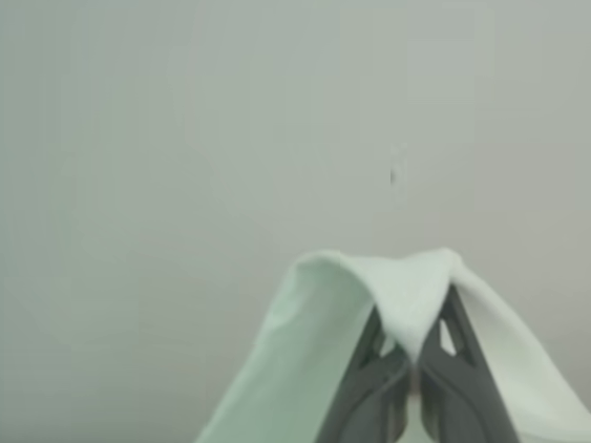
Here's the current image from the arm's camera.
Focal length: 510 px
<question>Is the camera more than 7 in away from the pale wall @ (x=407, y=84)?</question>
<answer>Yes</answer>
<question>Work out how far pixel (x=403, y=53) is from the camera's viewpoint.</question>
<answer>Approx. 15.7 in</answer>
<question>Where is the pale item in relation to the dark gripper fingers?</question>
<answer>It is draped over the tips of the gripper fingers and hangs down on both sides.</answer>
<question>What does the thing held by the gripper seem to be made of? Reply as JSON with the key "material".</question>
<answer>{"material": "fabric"}</answer>
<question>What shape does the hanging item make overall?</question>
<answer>It makes a rough tent shape, narrow at the top and spreading wider toward the bottom.</answer>
